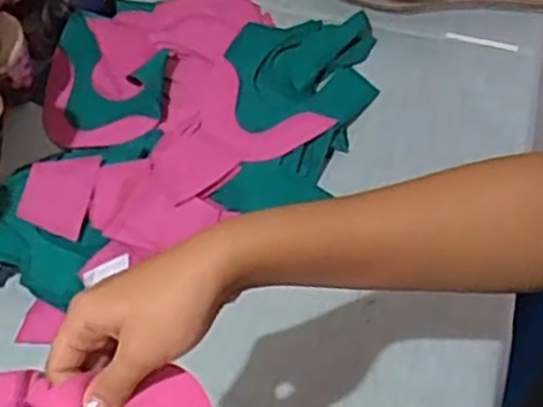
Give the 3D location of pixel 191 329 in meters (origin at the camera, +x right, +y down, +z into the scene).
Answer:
(-0.039, 0.062, 0.409)

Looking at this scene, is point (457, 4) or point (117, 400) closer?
point (117, 400)

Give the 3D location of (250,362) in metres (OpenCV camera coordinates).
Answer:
(-0.014, 0.122, 0.626)

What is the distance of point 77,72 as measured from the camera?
760 millimetres

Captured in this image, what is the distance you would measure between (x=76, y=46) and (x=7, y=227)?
0.628ft

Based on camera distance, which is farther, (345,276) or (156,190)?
(156,190)

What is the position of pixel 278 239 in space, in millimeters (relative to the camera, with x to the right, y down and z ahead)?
(5, 18, 409)

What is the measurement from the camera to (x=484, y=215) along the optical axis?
40.1 centimetres

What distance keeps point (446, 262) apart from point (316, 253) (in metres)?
0.069

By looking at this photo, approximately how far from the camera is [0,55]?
27.96 inches

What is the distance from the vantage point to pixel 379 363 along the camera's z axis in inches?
23.96

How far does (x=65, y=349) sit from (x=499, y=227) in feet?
0.767

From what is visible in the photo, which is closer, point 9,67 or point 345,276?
point 345,276

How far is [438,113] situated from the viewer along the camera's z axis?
712 mm

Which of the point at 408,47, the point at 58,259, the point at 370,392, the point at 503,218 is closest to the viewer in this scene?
the point at 503,218

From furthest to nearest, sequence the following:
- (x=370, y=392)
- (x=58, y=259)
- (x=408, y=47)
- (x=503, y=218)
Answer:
(x=408, y=47)
(x=58, y=259)
(x=370, y=392)
(x=503, y=218)

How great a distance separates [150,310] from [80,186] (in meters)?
0.310

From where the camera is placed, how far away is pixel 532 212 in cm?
39.2

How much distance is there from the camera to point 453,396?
1.942 ft

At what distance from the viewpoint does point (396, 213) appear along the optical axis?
410 millimetres

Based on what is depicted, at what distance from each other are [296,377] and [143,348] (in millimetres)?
232

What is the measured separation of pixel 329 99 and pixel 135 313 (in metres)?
0.365

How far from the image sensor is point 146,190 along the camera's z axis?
68.2 centimetres
